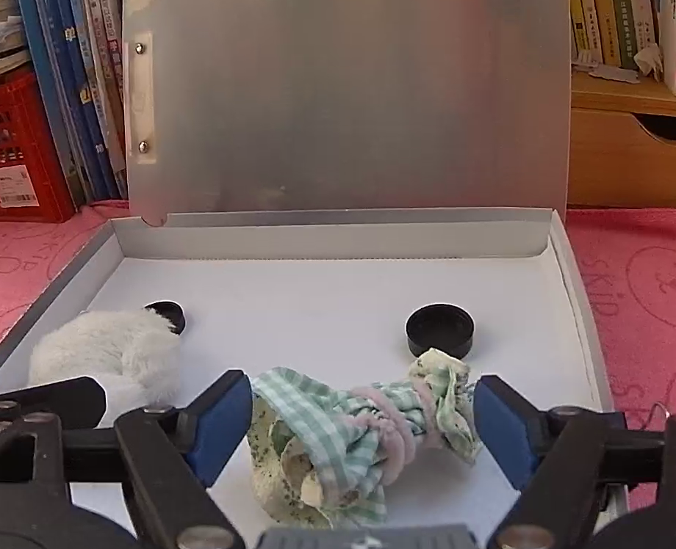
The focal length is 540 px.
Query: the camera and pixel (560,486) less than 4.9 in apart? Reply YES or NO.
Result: YES
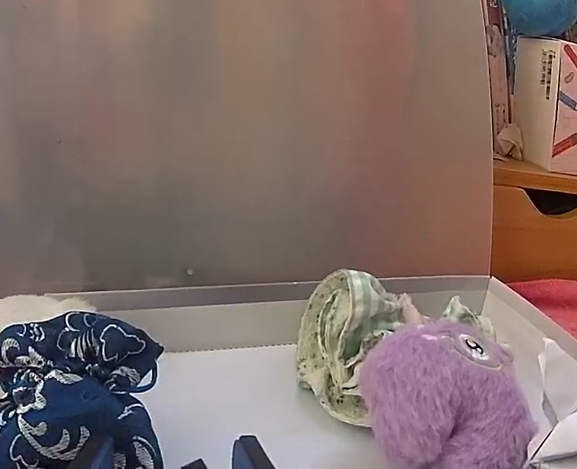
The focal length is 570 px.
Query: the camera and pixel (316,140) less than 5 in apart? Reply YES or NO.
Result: NO
